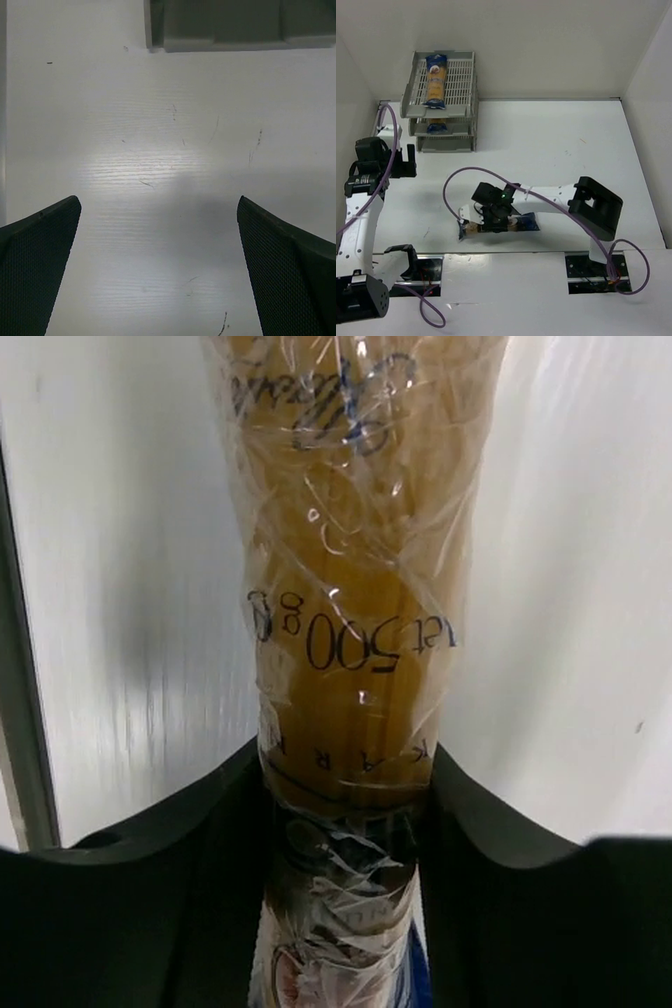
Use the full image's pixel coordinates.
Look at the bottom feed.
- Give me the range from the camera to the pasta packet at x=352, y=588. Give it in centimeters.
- 7.8 centimeters
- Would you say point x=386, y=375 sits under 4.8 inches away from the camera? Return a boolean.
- True
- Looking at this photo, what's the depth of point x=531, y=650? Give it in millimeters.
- 138 millimeters
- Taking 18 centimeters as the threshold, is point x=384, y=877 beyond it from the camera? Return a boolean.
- False
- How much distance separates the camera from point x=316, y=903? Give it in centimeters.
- 10.3 centimeters
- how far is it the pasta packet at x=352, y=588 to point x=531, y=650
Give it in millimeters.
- 76 millimeters
